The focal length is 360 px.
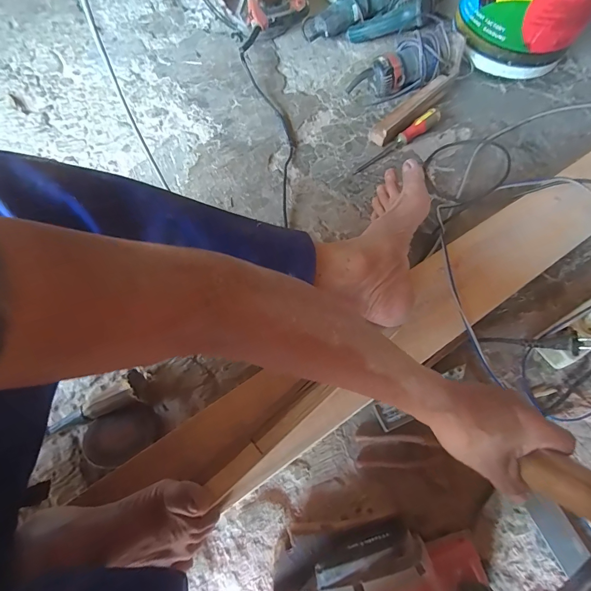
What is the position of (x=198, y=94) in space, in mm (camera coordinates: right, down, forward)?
(-229, -474, 843)

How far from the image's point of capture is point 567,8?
0.681 meters

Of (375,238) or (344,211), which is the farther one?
(344,211)

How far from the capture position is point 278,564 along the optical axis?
1.407ft

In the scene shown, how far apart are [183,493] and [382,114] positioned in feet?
2.695

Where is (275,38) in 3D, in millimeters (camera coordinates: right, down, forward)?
(-53, -671, 933)

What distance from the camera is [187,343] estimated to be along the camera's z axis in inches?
8.83

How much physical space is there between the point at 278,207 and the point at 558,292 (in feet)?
1.667

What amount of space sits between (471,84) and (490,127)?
15.1cm

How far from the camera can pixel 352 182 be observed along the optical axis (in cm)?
72.1

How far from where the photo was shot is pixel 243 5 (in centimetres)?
86.9

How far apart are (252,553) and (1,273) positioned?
46.3 cm

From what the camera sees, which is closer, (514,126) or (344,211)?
(344,211)

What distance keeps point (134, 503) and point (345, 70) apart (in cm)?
96.6

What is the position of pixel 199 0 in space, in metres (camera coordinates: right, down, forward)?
(-0.269, -0.826, 1.000)

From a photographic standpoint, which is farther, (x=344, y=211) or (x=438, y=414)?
(x=344, y=211)

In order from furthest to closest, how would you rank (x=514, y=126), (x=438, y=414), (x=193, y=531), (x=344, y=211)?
(x=514, y=126), (x=344, y=211), (x=193, y=531), (x=438, y=414)

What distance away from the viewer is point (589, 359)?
21.11 inches

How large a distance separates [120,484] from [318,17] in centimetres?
105.3

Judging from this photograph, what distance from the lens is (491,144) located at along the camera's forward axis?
28.95 inches

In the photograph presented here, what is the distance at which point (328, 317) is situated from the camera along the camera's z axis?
10.23 inches

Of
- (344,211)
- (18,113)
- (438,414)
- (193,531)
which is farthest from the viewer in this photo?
(18,113)

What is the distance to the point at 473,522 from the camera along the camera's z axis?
1.488 ft
